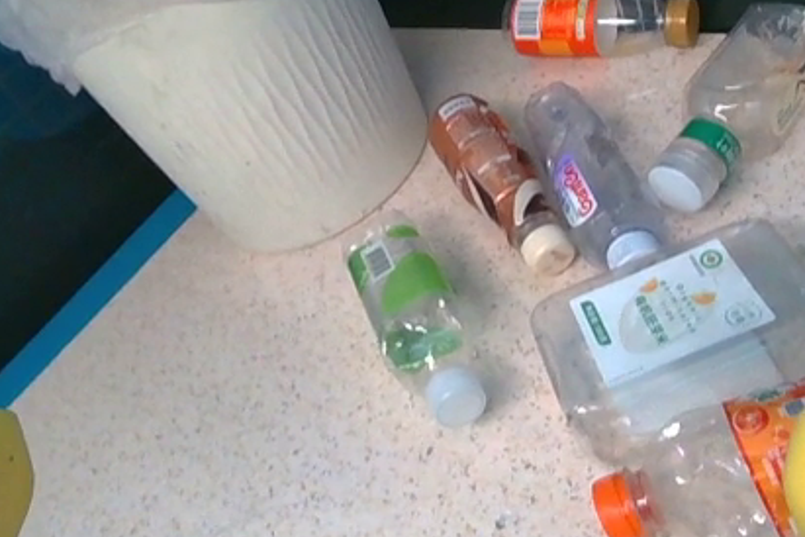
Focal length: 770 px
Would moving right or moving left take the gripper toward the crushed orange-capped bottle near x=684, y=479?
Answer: right
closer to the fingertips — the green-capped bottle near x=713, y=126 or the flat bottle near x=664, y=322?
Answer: the flat bottle
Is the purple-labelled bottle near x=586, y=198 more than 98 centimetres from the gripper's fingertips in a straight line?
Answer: no
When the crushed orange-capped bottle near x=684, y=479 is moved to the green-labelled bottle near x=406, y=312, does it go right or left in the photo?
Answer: left
